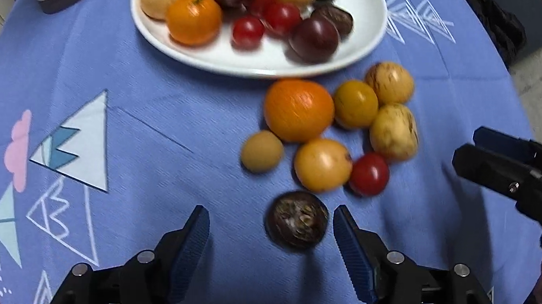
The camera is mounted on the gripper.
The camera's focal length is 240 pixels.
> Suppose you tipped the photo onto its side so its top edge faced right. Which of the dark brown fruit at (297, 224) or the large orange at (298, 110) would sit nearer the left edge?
the dark brown fruit
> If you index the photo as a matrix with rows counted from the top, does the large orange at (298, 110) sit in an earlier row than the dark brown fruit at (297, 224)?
yes
